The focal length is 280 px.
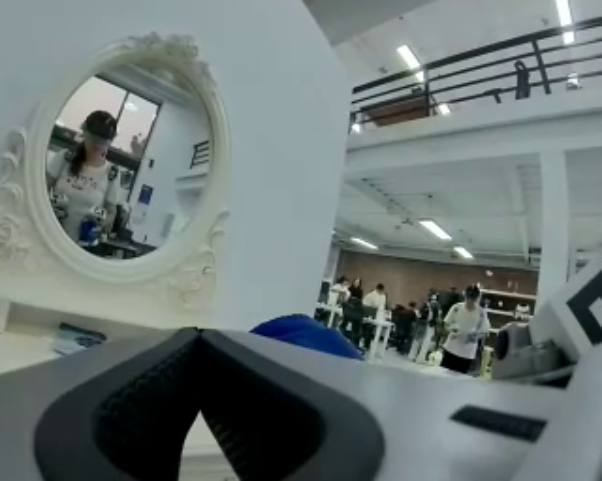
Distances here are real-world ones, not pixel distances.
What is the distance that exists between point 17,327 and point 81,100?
0.55 m

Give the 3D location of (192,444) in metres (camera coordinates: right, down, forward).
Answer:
(-0.135, 0.312, 0.370)

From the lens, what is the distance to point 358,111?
3911mm

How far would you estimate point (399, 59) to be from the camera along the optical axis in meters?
5.03

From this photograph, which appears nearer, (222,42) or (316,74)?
(222,42)

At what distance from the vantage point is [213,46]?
0.73 meters

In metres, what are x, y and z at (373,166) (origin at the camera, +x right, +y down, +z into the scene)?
(0.897, -0.868, 3.508)

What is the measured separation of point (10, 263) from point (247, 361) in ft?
2.15

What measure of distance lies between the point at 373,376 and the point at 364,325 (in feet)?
22.17

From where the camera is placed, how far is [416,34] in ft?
14.60

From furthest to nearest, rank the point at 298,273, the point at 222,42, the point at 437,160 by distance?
1. the point at 437,160
2. the point at 298,273
3. the point at 222,42

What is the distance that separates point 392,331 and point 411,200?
10.801ft

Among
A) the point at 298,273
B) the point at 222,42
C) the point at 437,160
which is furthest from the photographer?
the point at 437,160

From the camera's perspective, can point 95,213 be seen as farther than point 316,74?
No

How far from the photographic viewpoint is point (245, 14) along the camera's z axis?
82.3cm

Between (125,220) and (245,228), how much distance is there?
0.37m

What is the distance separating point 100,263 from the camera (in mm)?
555

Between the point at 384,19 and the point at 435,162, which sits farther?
the point at 384,19

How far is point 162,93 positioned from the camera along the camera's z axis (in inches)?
25.77

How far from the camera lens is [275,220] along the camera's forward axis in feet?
3.28

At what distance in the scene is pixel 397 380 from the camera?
8.8cm

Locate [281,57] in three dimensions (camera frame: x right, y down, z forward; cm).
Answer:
(-3.7, -69.9, 97.8)

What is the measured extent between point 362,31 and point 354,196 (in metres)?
2.74
